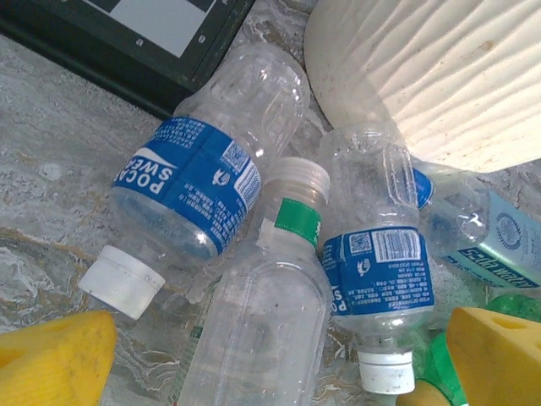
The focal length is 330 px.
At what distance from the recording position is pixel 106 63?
185mm

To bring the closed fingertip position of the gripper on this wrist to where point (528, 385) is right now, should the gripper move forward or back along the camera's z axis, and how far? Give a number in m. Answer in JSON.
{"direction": "back", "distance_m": 0.028}

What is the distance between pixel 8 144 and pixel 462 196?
29.0 centimetres

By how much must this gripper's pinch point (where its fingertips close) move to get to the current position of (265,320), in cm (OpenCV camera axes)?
(-0.6, 1.7, 5.5)

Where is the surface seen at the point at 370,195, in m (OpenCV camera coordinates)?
(0.058, -0.005, 0.201)

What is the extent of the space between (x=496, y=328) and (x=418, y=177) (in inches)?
7.37

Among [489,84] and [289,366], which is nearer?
[289,366]

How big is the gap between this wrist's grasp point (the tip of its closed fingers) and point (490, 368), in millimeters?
52

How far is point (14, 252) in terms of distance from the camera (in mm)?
160

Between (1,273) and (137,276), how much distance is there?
0.074 m

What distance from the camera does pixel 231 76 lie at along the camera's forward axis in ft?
0.583

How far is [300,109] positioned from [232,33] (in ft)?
0.216

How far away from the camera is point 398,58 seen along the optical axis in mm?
199

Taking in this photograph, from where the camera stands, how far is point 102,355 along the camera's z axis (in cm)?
8.8

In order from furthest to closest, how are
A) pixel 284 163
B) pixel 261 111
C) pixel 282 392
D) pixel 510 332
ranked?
pixel 284 163 → pixel 261 111 → pixel 282 392 → pixel 510 332

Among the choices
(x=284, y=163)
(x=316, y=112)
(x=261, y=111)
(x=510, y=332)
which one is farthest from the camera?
(x=316, y=112)

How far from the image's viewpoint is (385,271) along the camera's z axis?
0.182m

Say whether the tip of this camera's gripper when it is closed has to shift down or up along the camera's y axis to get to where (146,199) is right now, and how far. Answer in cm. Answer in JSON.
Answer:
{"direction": "up", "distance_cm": 3.7}

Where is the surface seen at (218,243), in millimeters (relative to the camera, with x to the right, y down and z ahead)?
(-26, 18, 153)

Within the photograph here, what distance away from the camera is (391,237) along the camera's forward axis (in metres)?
0.189

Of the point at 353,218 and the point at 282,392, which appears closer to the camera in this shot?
the point at 282,392

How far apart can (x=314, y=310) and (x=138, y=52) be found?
0.529 ft

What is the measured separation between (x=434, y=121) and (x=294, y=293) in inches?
5.69

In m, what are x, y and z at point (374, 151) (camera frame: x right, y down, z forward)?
(0.063, -0.032, 0.207)

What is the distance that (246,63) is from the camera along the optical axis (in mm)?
183

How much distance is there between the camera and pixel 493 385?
7.5 cm

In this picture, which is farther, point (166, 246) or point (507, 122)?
point (507, 122)
